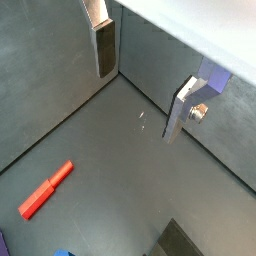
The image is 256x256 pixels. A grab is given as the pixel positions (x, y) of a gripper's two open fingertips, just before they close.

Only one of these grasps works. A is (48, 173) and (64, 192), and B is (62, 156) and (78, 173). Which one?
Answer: A

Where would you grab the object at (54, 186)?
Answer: [[40, 179], [59, 202]]

